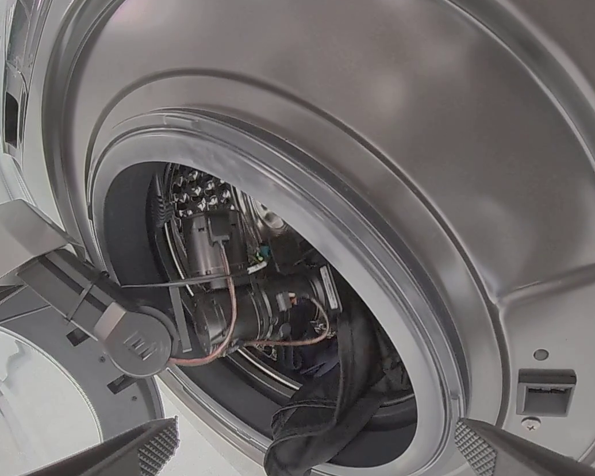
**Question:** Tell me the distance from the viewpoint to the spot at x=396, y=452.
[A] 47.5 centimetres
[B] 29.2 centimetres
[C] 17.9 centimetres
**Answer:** C

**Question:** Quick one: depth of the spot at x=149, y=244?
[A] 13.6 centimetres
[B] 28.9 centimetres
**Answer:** B

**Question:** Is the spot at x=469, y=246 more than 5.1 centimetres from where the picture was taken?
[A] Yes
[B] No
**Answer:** A

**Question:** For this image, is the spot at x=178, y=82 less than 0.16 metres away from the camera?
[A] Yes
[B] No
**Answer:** A

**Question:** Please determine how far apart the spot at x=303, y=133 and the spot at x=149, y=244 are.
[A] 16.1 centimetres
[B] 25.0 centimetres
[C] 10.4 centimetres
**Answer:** B

